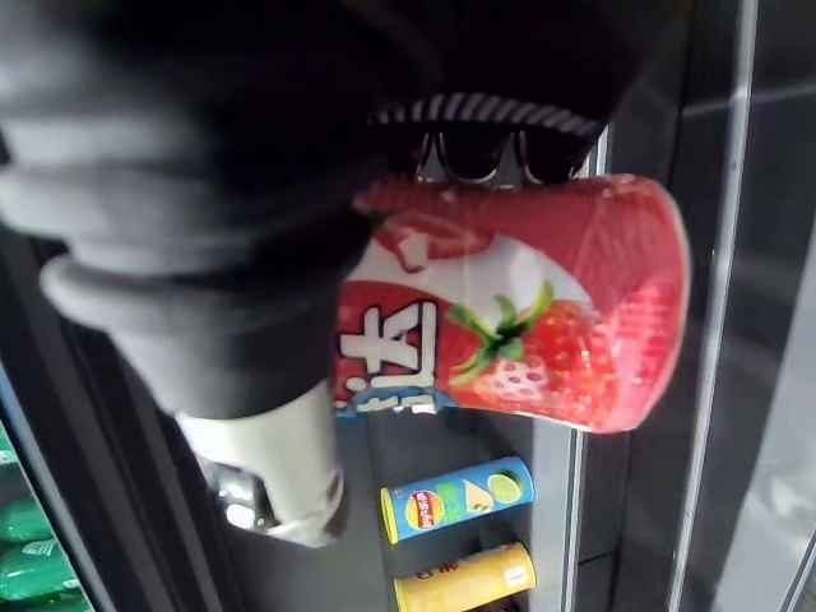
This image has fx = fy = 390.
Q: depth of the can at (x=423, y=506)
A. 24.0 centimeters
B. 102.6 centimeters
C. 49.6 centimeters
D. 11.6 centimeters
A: C
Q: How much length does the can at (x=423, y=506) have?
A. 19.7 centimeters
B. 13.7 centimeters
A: A
